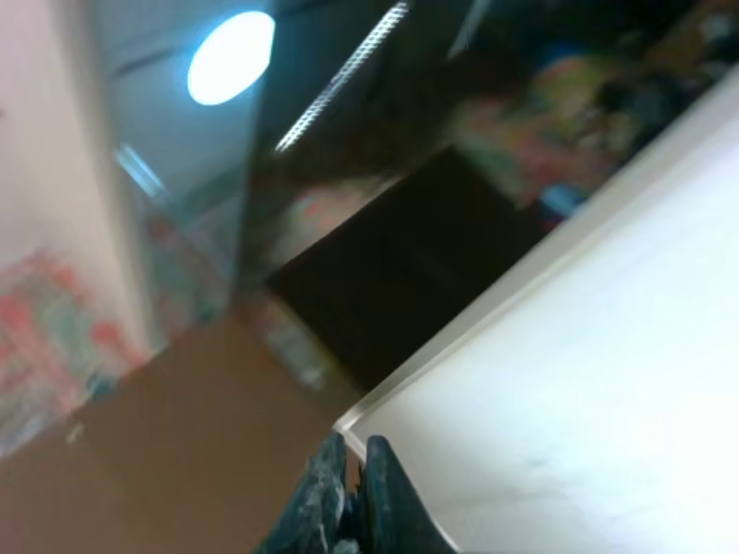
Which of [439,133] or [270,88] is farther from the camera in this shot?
[439,133]

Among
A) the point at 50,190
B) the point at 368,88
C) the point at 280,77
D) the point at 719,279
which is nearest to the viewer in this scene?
the point at 719,279

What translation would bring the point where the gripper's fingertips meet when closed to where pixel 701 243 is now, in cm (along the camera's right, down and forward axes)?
(24.9, -6.0, 27.9)

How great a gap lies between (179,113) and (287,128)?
112.6 cm

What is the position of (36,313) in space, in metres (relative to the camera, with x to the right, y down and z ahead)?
(-1.634, 0.177, 2.409)

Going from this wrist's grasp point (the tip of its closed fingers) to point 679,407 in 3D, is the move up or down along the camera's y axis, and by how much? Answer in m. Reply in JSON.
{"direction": "down", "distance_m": 0.087}

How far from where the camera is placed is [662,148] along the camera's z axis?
383 millimetres

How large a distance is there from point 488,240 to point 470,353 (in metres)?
0.855

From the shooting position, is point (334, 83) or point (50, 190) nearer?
point (50, 190)

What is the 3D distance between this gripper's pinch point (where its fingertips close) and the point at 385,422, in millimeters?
887

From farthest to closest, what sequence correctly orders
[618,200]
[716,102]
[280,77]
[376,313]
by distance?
[280,77] > [376,313] > [618,200] > [716,102]

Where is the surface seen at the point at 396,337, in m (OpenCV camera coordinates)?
(0.067, 0.151, 1.243)

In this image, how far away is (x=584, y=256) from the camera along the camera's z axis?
454 millimetres

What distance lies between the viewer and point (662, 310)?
1.393 feet

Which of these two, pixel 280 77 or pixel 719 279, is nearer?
pixel 719 279

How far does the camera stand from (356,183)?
3.182m

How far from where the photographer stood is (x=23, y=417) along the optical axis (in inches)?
87.05

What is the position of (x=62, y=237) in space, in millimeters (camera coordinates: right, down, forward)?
(-1460, -187, 2341)

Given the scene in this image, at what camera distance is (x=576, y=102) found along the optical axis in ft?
11.679

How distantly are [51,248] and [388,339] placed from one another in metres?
2.194

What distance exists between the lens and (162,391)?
104.3 cm

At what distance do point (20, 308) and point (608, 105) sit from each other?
3730 millimetres

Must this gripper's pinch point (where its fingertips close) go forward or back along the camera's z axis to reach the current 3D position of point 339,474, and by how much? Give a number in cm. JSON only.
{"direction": "back", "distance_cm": 2.0}

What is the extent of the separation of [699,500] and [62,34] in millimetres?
1324

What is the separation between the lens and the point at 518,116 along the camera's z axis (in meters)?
3.812

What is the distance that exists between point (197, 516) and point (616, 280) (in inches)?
34.70

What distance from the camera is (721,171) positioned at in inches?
13.47
